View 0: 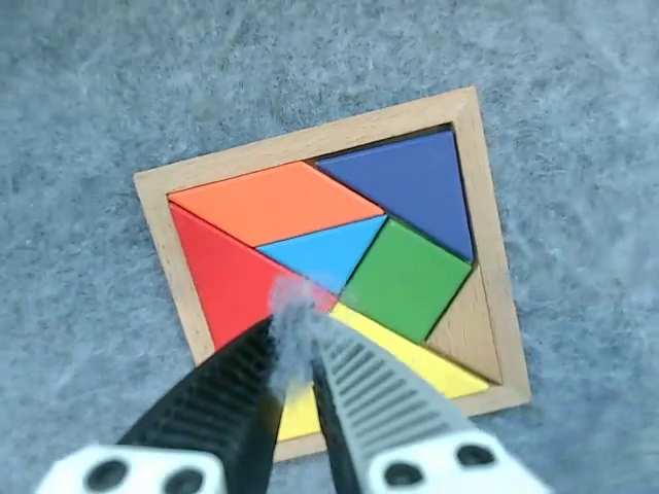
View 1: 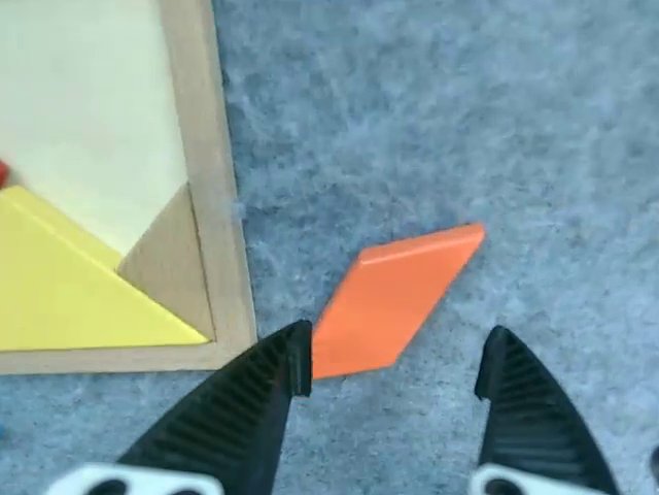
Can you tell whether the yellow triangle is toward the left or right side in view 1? Left.
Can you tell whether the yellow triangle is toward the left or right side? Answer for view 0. Right.
